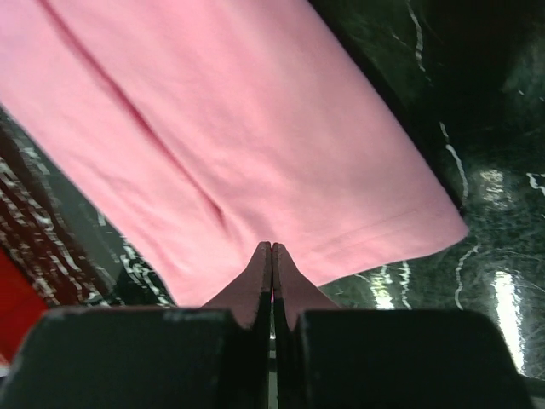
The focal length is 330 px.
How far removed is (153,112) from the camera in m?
0.20

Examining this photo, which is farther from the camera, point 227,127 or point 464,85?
point 227,127

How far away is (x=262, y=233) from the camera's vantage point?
210mm

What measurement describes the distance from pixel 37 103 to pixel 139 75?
11.7 centimetres

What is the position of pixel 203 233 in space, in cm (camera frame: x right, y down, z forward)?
(-5.1, 1.8, 23.6)

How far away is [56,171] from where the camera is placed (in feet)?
0.95

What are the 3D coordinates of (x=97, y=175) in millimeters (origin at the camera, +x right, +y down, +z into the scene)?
(-141, -25, 262)

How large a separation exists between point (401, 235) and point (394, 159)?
0.135ft

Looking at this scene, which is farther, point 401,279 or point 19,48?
point 19,48

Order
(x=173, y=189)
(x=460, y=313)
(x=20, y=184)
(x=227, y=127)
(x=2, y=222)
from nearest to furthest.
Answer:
1. (x=460, y=313)
2. (x=227, y=127)
3. (x=173, y=189)
4. (x=20, y=184)
5. (x=2, y=222)

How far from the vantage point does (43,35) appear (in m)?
0.21

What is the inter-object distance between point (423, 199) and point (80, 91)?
0.715 feet

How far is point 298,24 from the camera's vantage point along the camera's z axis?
0.457ft

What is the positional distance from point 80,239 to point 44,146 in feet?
0.33

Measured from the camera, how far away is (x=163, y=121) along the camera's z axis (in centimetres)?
19.6

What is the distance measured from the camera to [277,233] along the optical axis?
0.20 m

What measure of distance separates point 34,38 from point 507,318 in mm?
323

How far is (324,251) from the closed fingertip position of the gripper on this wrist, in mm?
55

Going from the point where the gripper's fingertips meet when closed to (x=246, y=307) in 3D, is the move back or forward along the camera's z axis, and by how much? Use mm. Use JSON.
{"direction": "back", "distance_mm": 69}

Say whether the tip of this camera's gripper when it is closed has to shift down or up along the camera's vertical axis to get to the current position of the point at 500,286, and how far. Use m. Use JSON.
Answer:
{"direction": "down", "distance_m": 0.018}

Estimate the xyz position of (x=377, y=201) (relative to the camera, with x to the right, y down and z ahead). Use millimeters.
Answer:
(50, -3, 164)

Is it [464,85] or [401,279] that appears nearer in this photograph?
[464,85]

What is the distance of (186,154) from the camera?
202 mm

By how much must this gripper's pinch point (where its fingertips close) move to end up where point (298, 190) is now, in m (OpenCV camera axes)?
(0.014, -0.029, 0.033)

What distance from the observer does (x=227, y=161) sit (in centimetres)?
19.3

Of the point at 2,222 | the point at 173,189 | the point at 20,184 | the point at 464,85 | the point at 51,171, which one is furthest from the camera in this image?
the point at 2,222

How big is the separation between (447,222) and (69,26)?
0.759 feet
